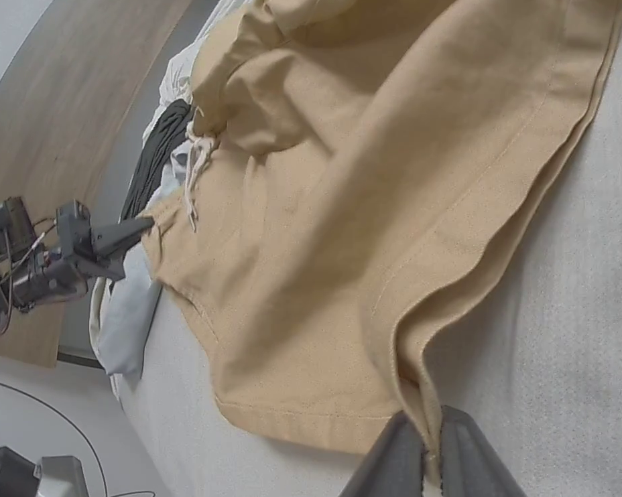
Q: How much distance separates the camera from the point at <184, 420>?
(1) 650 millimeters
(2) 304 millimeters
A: 2
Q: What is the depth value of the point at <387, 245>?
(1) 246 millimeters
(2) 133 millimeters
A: 2
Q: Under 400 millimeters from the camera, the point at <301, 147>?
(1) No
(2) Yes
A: 2
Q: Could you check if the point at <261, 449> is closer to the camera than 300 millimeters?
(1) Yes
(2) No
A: 1
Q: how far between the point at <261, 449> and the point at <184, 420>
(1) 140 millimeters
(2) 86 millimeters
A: 1
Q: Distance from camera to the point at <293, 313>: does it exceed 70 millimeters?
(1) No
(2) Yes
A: 2
